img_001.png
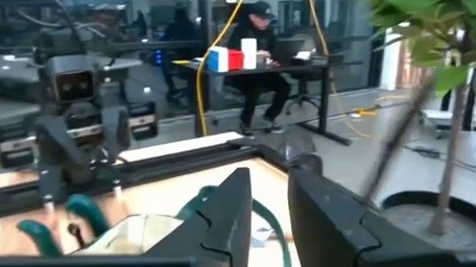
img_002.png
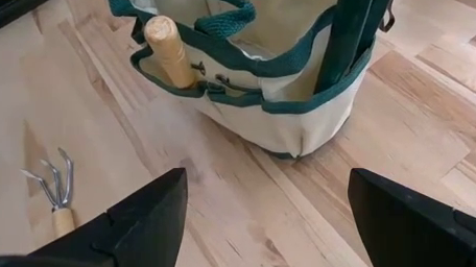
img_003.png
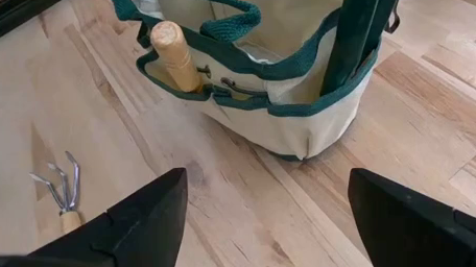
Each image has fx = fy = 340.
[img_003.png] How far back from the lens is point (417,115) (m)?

The depth is 0.30 meters.

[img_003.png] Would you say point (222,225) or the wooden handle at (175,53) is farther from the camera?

Looks like point (222,225).

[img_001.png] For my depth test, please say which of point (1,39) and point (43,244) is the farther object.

Point (1,39) lies farther out.

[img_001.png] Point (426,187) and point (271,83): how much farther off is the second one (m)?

Something like 0.75 meters.

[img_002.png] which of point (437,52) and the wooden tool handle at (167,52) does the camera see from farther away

Point (437,52) is further away.

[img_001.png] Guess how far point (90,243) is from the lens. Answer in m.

Looks like 0.25 meters.

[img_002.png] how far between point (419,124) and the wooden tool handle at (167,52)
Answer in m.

Somewhere around 0.23 meters.

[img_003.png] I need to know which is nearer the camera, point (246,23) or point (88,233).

It looks like point (88,233) is nearer.

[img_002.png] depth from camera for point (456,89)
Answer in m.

Around 0.30 meters.

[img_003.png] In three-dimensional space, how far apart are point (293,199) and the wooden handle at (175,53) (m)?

Best guess: 0.16 meters.

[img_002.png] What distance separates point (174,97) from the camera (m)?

Looks like 0.38 meters.

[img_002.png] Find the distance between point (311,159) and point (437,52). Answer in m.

Straight line: 0.17 meters.

